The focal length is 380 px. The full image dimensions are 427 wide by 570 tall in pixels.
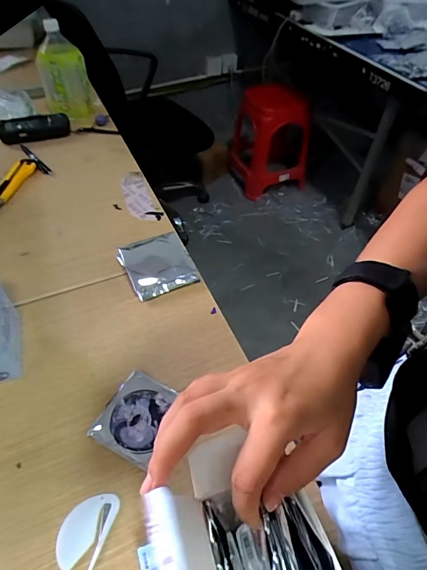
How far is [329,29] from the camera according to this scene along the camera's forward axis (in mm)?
1481

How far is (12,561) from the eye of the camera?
0.36 metres

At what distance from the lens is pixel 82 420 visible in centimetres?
45.0

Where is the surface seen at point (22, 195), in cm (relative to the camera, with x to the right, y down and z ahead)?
(-37.8, -17.7, 74.3)

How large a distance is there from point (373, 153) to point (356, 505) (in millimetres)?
1596

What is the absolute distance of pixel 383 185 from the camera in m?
1.72

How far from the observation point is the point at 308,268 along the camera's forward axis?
1.66m

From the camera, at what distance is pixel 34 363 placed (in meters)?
0.50

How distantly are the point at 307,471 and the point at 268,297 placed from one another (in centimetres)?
133.4

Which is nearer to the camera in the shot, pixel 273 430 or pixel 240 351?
pixel 273 430

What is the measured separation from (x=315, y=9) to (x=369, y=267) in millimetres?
1652

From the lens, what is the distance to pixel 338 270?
5.224 ft

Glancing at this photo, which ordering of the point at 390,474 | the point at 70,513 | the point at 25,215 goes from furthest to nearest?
the point at 25,215 → the point at 70,513 → the point at 390,474

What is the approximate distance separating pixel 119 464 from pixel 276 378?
278mm

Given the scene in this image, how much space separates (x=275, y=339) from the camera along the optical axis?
4.543 ft

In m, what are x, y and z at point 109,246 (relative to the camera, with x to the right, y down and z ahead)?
(-0.177, -0.065, 0.642)

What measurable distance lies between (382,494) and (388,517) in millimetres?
15

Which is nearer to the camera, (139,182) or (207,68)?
(139,182)

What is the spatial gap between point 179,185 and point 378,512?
171.9 centimetres

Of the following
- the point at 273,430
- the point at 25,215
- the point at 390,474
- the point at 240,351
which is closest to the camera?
the point at 273,430

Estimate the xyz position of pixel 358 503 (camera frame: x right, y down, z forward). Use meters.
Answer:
(0.114, 0.172, 0.297)

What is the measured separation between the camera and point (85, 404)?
0.46 metres

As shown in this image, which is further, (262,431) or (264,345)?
(264,345)
